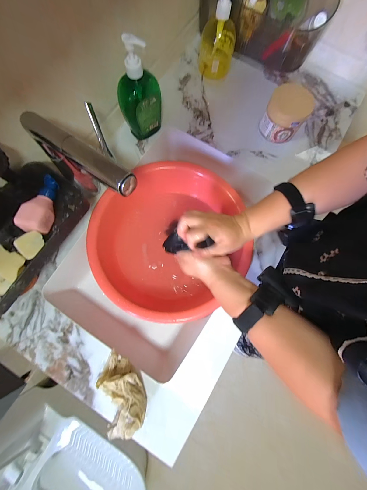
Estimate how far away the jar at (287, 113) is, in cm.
46.8
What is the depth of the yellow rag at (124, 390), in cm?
34.7
